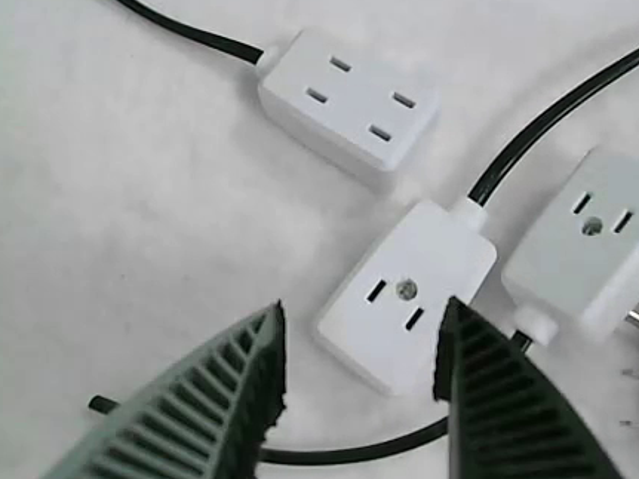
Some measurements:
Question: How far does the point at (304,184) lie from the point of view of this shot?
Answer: approximately 18 centimeters

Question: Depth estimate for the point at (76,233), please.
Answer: approximately 18 centimeters

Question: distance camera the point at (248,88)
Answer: approximately 19 centimeters

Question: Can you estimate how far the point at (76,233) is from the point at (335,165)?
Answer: approximately 7 centimeters

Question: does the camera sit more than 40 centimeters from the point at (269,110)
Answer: no

